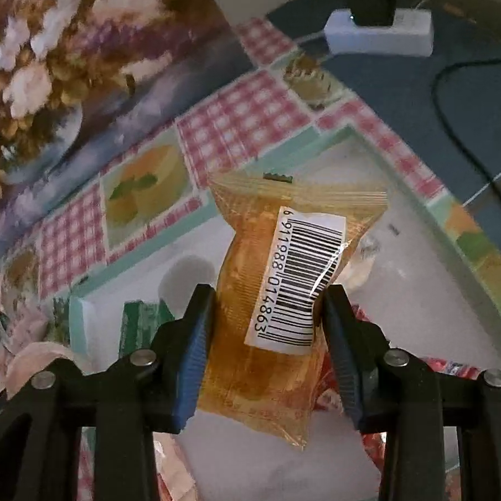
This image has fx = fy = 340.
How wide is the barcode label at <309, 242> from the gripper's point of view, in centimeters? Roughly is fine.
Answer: 2 centimeters
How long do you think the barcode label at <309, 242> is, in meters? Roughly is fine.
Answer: 0.05 meters
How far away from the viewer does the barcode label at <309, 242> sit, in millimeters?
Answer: 113 millimeters
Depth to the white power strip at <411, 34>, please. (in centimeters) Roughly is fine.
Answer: 28 centimeters
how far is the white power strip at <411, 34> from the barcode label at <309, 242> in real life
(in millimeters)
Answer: 277 millimeters
